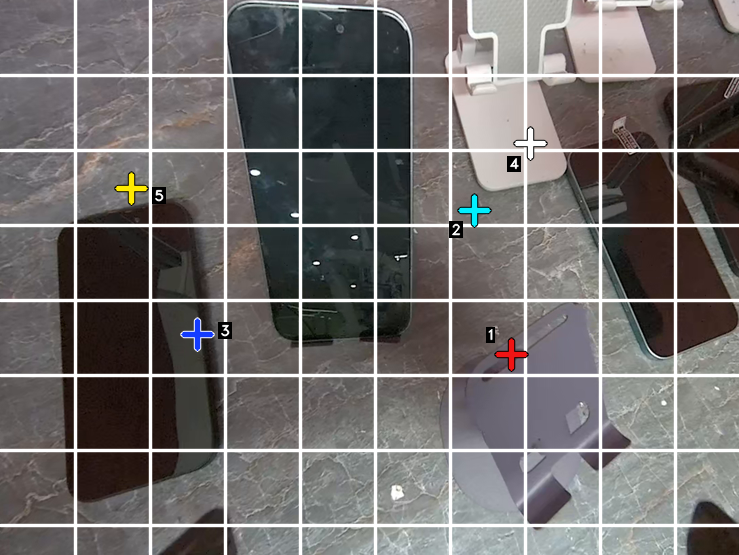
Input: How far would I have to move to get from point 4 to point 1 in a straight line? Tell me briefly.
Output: I get 19.5 cm.
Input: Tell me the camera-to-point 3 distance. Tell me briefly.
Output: Approximately 28.6 cm.
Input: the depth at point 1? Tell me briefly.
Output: 16.4 cm.
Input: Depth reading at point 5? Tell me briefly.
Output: 32.5 cm or so.
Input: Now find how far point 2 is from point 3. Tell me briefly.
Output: Roughly 18.2 cm.
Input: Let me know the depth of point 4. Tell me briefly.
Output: Roughly 30.9 cm from the viewpoint.
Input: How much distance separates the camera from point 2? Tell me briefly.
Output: That's 30.4 cm.
